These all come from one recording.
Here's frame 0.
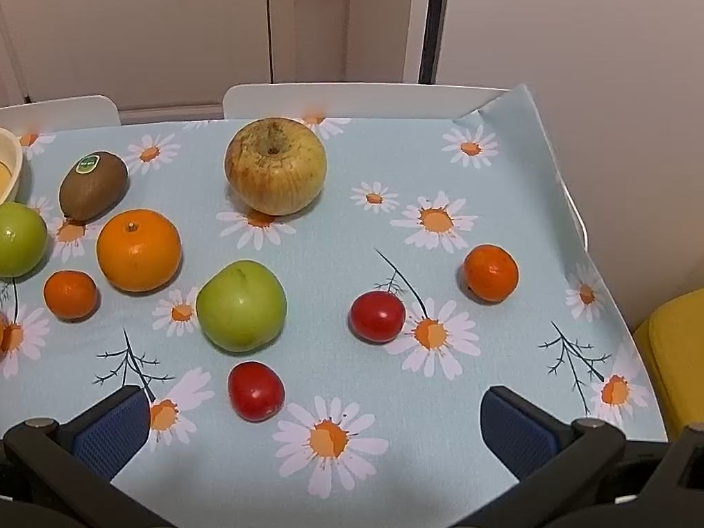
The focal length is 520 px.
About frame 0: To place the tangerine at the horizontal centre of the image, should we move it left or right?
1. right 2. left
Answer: 2
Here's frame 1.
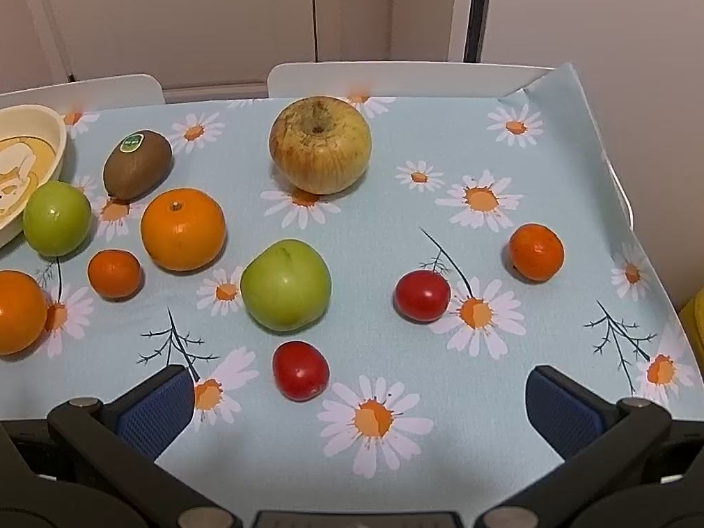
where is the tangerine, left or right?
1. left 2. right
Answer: 2
